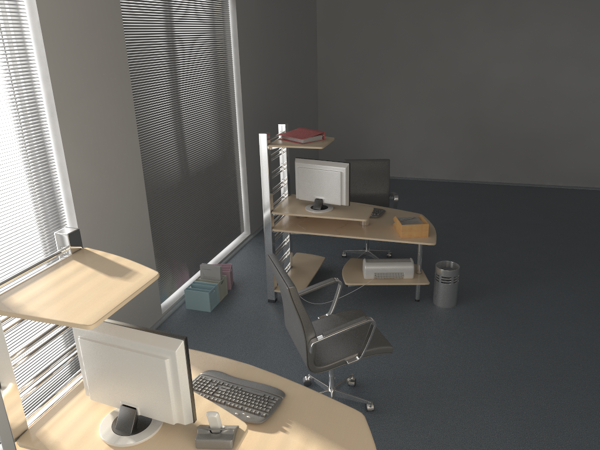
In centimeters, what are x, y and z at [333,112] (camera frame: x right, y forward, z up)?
(56, 867, 187)

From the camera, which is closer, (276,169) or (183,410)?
(183,410)

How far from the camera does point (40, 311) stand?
175 cm

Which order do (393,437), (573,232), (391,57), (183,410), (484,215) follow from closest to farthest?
1. (183,410)
2. (393,437)
3. (573,232)
4. (484,215)
5. (391,57)

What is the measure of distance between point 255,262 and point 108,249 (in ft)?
6.89

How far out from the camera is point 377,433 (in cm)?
321

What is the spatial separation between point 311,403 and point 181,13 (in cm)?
365

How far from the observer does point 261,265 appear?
18.3 ft

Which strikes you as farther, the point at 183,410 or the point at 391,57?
the point at 391,57

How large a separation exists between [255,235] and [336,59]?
3590 millimetres

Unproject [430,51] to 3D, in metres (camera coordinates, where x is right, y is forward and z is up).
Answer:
(1.98, 7.90, 2.63)

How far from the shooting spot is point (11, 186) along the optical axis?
2999 millimetres

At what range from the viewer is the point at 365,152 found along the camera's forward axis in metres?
8.74

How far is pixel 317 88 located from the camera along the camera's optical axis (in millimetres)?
8588

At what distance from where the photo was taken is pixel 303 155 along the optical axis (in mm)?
8169

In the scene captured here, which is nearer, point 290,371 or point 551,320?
point 290,371

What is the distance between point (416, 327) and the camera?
4.34m

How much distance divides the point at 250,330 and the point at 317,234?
3.24ft

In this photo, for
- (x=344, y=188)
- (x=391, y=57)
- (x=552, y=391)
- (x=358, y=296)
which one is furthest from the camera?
(x=391, y=57)

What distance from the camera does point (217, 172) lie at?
5497mm

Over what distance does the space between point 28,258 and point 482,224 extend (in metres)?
5.25

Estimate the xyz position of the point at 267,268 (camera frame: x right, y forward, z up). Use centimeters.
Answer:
(-29, 469, -39)

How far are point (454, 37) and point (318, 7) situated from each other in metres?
2.15
